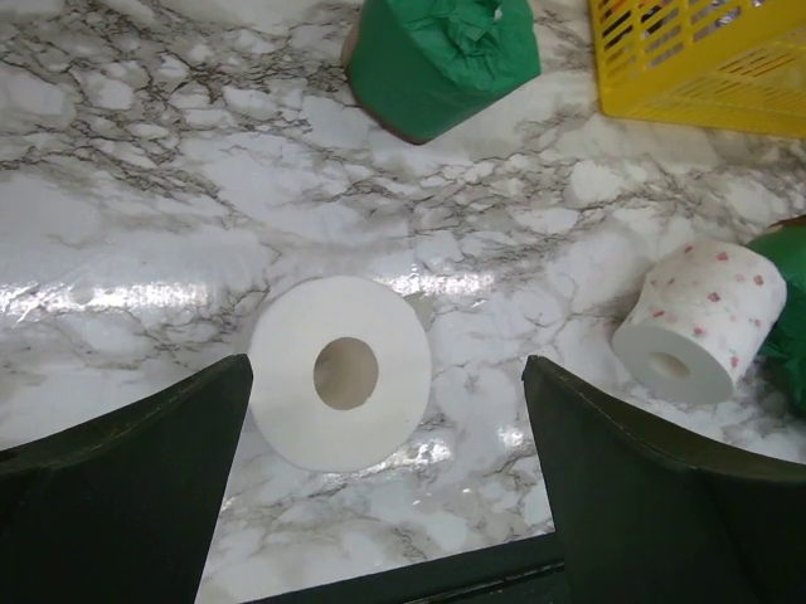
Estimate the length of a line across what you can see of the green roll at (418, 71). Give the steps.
Physical size ≈ 14.8 cm
Edges: (346, 71), (539, 71)
Size in pixels = 539 - 346 = 193 px
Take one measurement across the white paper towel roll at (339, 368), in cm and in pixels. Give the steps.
Physical size ≈ 10.4 cm
Edges: (339, 277), (339, 471)
Size in pixels = 471 - 277 = 194 px
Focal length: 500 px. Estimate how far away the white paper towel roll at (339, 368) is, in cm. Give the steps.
Depth = focal length × physical size / size in pixels = 500 × 10.4 / 194 = 26.8 cm
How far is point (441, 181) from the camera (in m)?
0.431
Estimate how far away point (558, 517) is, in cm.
12.0
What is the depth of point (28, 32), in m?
0.322
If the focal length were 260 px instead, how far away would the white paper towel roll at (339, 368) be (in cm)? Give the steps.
Depth = focal length × physical size / size in pixels = 260 × 10.4 / 194 = 13.9 cm
